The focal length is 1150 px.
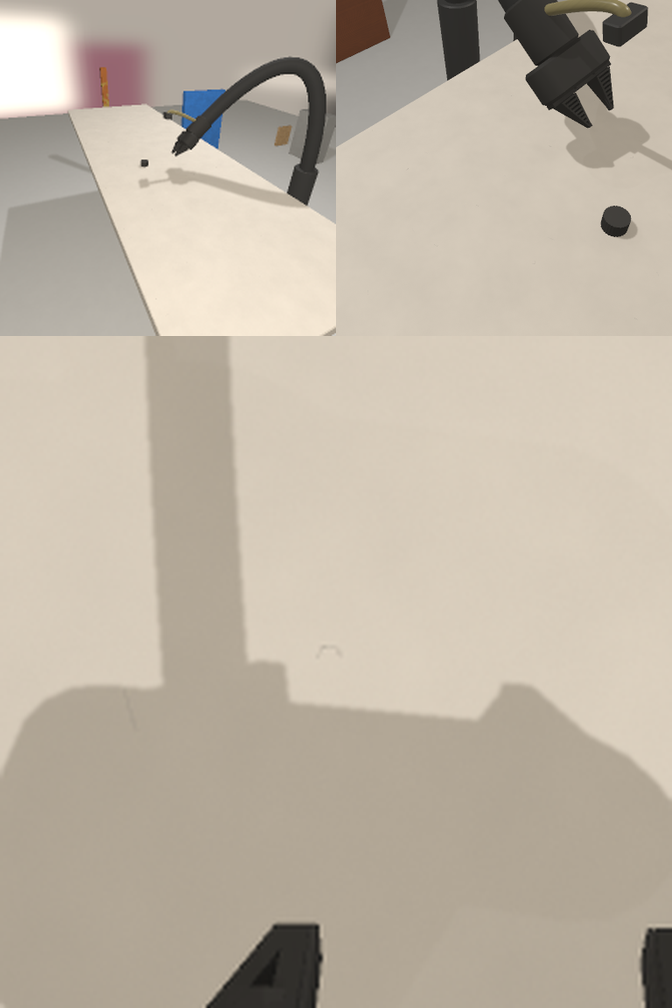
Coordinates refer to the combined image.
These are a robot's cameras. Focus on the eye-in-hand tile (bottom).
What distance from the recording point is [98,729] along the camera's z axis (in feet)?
0.75

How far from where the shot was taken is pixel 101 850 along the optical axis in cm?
22.6

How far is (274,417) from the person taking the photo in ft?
0.73

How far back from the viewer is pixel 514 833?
0.20 m
